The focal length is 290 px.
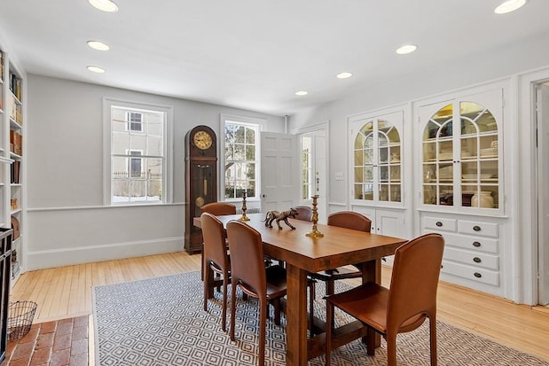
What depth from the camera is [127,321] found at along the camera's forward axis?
8.05ft

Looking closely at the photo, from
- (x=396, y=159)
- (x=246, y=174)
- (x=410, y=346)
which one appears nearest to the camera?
(x=410, y=346)

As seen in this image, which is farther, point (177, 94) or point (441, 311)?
point (177, 94)

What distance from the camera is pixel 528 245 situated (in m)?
2.85

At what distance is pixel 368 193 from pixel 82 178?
4105 mm

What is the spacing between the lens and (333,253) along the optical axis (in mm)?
1594

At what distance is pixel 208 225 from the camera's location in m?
2.42

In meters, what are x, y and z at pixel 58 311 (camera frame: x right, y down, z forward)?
(-1.95, 1.16, 2.64)

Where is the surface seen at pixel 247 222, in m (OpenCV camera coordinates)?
(-0.25, 0.38, 2.80)

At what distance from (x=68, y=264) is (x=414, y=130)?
16.2 ft

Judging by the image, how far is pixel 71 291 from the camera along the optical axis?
123 inches

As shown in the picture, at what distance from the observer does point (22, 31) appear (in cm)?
267

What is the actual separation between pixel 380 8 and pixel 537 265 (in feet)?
9.09

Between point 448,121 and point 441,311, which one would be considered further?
point 448,121

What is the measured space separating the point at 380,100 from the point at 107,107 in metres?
3.90

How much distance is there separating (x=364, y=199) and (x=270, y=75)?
2.23 meters

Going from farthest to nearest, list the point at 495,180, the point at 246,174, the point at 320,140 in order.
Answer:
the point at 320,140 → the point at 246,174 → the point at 495,180

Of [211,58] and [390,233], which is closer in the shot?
[211,58]

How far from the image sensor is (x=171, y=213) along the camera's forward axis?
477cm

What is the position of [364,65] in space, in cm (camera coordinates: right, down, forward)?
(104, -138, 346)

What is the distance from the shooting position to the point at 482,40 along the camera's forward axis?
9.35 feet

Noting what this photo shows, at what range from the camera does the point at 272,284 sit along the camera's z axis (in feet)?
6.66

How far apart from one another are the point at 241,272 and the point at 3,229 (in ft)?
4.68
